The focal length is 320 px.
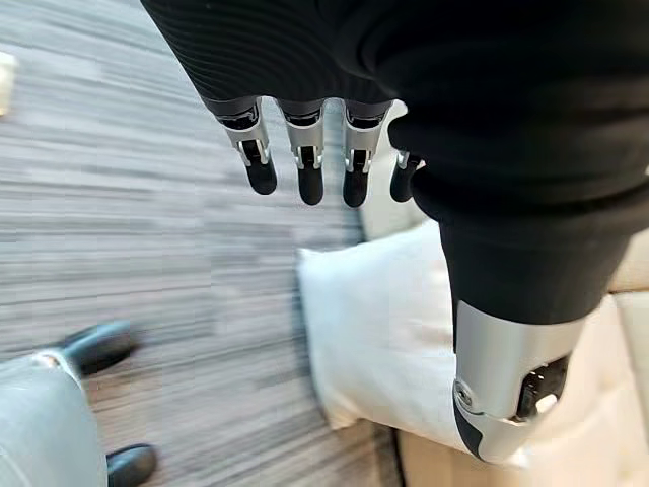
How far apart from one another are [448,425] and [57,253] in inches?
25.18

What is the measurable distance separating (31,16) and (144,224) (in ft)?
1.344

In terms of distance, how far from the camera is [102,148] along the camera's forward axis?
0.554 metres

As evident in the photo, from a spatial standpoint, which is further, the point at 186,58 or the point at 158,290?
the point at 158,290

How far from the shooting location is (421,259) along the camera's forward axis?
47.3 cm

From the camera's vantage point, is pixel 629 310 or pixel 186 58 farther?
pixel 629 310

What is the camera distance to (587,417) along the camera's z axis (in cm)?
53.9

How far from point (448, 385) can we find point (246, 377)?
376 mm

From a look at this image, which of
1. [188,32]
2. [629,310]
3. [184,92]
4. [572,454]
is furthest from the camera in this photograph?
[629,310]

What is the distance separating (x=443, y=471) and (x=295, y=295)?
1.476ft

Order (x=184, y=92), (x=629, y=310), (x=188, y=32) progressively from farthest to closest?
1. (x=629, y=310)
2. (x=184, y=92)
3. (x=188, y=32)

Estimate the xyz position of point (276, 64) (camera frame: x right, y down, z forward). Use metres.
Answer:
(-0.013, -0.047, 0.077)

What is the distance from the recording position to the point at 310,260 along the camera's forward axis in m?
0.697

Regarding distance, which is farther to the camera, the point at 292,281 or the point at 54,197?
the point at 292,281

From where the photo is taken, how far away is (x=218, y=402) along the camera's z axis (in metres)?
0.581

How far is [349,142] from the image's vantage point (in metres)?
0.155

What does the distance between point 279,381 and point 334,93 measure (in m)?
0.645

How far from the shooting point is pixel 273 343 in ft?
2.160

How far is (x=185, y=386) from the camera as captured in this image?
555mm

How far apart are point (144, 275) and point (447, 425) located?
541 mm

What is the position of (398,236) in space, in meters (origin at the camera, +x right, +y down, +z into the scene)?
(0.112, -0.039, 0.526)

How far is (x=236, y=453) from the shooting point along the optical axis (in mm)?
583

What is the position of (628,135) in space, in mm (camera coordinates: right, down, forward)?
(38, -16, 40)
